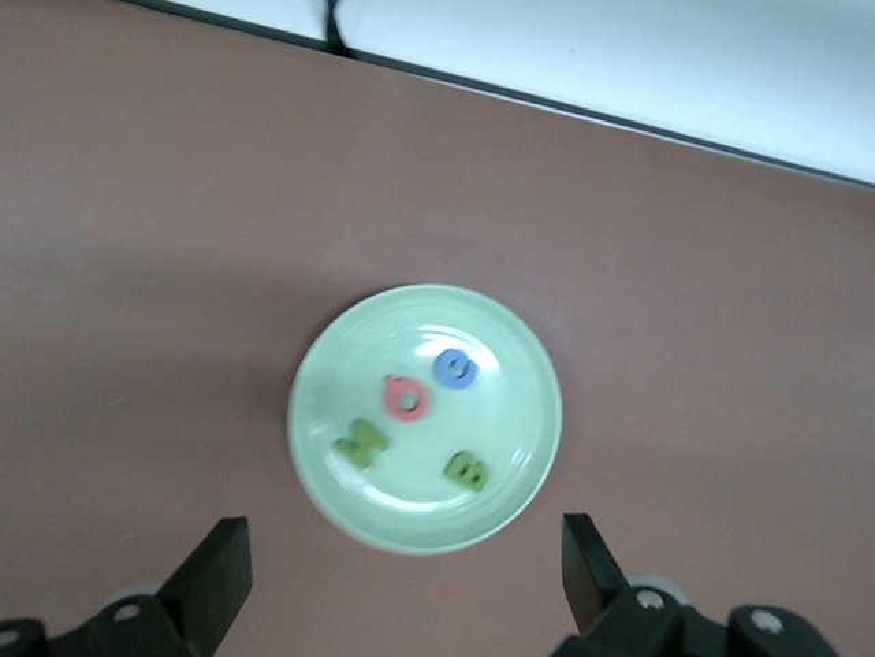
How far ahead, along the approach direction, is the green plate at pixel <506, 397> from the gripper fingers? I need it in mm. 243 mm or so.
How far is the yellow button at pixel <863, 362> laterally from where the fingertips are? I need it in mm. I'd need a view that shows the yellow button, and this one doesn't.
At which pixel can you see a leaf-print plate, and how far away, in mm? I can't answer that: there isn't a leaf-print plate in the photo.
